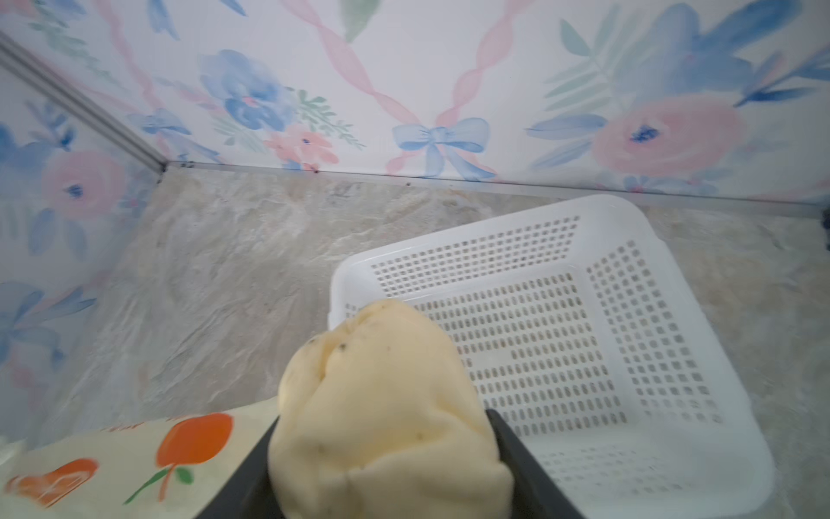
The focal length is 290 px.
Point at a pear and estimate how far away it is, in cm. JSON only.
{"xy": [381, 405], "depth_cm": 6.9}
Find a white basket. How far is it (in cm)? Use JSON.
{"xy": [471, 240], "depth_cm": 35.7}
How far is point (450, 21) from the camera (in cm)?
30.3
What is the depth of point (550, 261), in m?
0.395
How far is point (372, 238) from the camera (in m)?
0.494
